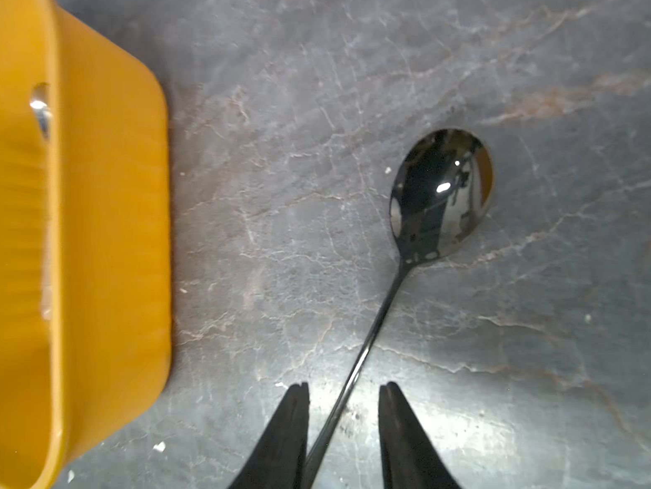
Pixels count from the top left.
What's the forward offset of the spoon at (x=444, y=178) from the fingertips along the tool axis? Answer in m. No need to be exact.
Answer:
roughly 0.04 metres
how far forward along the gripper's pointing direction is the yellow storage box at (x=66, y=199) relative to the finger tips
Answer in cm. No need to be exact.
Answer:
roughly 6 centimetres
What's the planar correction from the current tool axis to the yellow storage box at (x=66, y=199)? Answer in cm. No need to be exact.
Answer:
13 centimetres to the left, 5 centimetres up
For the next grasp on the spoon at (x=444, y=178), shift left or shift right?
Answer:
right
